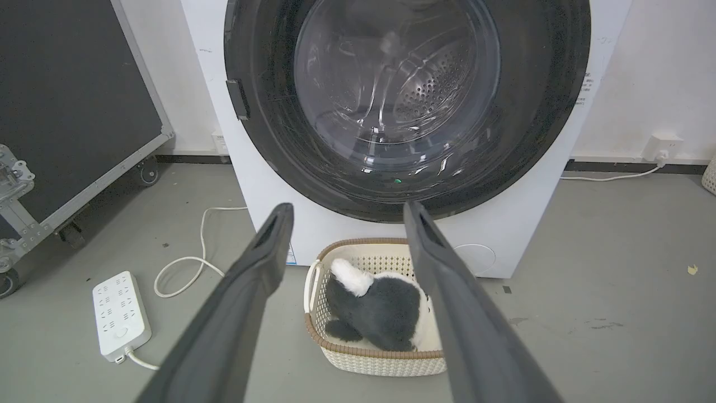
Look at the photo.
- Please work out how wide the power strip at pixel [120, 314] is. Use cm.
- A grasp on the power strip at pixel [120, 314] requires a jaw opening of about 11.2 centimeters.
- How far back from the lens is the power strip at pixel [120, 314] (cm)?
- Judging by eye, the power strip at pixel [120, 314] is 62.4 centimeters from the camera.
